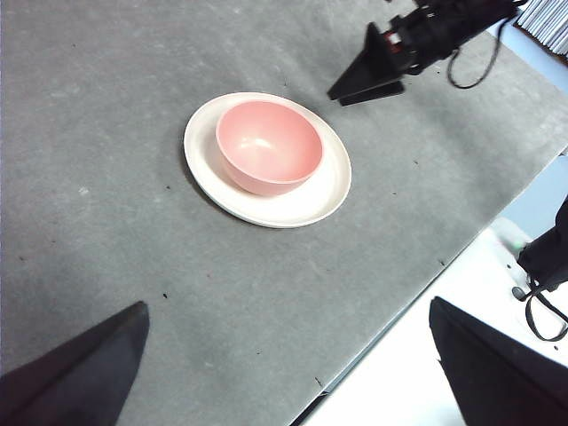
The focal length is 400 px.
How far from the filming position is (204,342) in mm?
355

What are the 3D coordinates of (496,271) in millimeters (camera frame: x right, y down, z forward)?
(258, 72, 508)

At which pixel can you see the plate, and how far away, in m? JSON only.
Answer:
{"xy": [329, 191], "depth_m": 0.499}

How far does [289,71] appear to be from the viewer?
613mm

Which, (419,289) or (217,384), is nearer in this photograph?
(217,384)

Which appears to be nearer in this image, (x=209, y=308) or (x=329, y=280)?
(x=209, y=308)

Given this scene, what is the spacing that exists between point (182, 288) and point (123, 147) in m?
0.18

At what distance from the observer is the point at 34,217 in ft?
1.21

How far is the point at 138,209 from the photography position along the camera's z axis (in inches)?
15.96

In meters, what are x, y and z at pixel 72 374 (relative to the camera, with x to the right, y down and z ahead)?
(-0.047, 0.035, 0.086)

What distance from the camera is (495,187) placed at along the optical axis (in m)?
0.61

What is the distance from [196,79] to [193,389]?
38.8 centimetres

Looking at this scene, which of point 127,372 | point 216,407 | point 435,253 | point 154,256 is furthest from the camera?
point 435,253

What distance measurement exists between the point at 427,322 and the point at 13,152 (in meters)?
0.46

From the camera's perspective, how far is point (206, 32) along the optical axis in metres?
0.60

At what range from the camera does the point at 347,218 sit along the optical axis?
486 mm

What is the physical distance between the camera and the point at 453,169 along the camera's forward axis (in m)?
0.60

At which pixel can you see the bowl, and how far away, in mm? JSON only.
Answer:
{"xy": [266, 143], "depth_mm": 501}

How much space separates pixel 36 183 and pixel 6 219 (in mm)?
45
